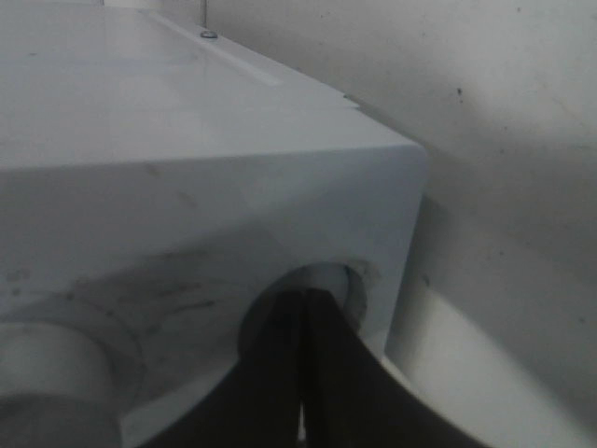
How far off is the point at (88,223) from whoever took this picture in mm? Roughly is fine. Tell me briefly.
Somewhere near 80 mm.
How far off is the point at (549,65) from whoever took this picture in mm? Roughly is fine. Tell me briefly.
Somewhere near 100 mm.
How far off is the point at (354,260) from whoever took this picture in mm? Roughly is fine. Tell me briefly.
Somewhere near 113 mm.
How far off is the point at (433,360) from whoever took this picture in mm? Roughly is fine. Tell me briefly.
Somewhere near 144 mm.
